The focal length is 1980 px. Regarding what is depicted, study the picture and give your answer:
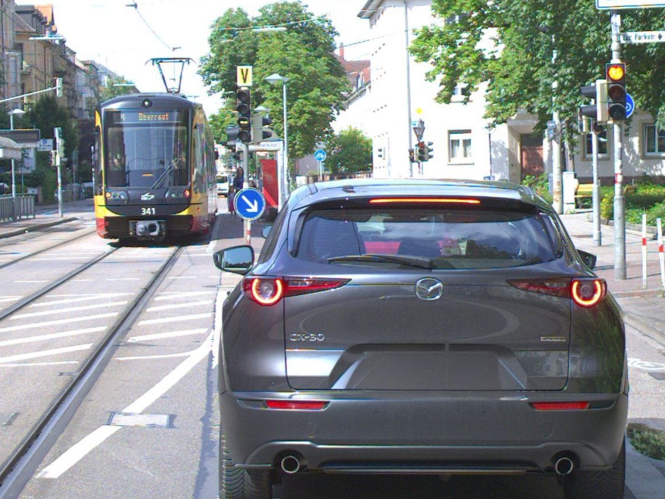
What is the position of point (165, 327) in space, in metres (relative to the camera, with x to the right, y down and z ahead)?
(-1.68, 0.78, 19.94)

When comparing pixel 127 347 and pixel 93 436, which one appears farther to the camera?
pixel 127 347

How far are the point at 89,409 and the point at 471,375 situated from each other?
5409 millimetres

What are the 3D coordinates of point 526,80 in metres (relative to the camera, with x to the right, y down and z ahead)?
(7.44, -6.46, 75.92)

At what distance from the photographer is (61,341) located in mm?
18530

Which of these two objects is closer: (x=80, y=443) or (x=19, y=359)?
(x=80, y=443)

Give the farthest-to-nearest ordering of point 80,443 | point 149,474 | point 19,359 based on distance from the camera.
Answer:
point 19,359 > point 80,443 > point 149,474

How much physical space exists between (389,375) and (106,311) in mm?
15069

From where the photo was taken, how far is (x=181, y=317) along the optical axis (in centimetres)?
2167

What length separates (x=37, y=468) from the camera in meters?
10.5

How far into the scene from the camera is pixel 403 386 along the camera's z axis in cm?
825

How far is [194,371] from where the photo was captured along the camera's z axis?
15706 millimetres

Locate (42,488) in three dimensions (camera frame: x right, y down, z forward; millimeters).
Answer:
(-1433, 1172, 9867)

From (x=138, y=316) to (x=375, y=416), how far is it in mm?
13844

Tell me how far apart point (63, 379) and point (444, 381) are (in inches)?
284

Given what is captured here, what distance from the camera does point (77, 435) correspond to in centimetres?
1178

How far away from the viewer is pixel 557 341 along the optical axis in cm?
823

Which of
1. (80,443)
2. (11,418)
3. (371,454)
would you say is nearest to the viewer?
(371,454)

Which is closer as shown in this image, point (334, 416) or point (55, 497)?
point (334, 416)

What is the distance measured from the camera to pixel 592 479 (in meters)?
8.47

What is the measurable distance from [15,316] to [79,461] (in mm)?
11813

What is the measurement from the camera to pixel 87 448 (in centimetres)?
1124

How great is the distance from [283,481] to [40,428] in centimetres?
378
